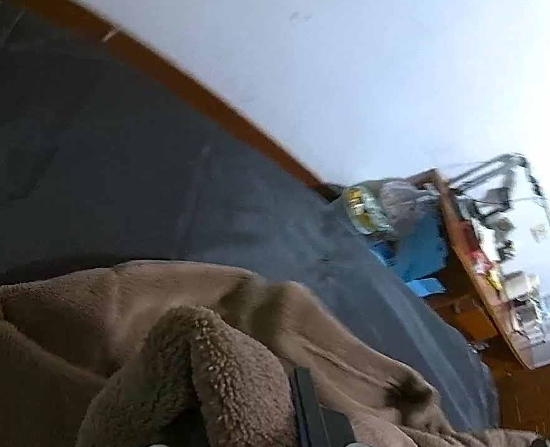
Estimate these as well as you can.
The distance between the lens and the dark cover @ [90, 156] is 8.5 in.
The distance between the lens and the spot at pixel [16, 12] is 8.3 in.
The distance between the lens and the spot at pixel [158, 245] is 8.8 in.
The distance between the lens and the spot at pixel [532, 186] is 64.9 in.
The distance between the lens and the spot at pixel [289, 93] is 59.1 in.
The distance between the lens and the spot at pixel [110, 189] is 8.5 in.
